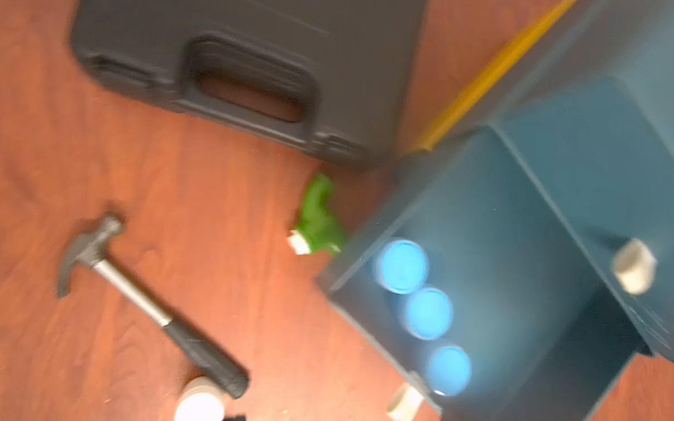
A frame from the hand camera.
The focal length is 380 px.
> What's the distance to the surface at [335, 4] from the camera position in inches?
11.2
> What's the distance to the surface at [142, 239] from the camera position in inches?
12.3
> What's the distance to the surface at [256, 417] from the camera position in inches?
13.0
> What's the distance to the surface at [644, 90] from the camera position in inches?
5.4
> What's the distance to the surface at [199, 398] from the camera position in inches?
11.3
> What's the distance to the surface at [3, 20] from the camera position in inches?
11.6
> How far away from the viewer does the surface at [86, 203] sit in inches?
12.0
